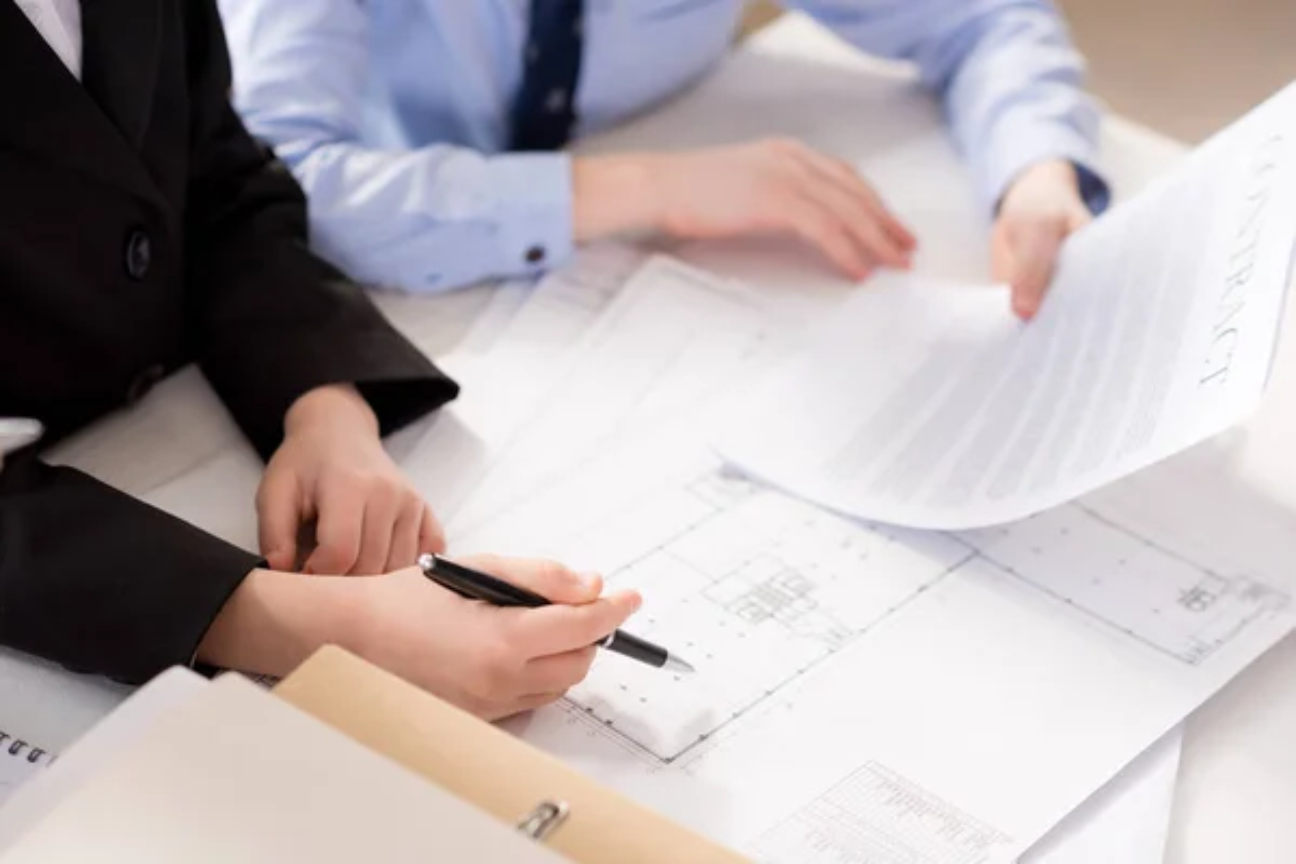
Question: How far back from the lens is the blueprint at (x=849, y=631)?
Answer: 1.22 m.

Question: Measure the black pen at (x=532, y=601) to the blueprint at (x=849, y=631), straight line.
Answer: 0.16 m.

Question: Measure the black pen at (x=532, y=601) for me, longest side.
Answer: 0.13 m.

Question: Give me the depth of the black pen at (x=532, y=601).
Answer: 1.17 m.

